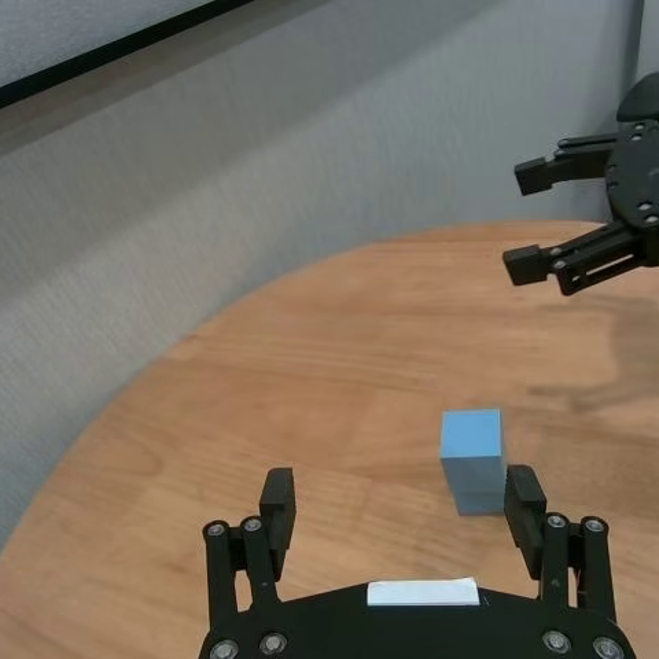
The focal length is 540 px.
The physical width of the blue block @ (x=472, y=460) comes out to 3.0 centimetres.
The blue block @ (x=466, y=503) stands 1.8 centimetres high.
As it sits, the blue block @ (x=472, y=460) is 6.0 centimetres tall.
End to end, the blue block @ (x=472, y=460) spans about 4.3 centimetres.
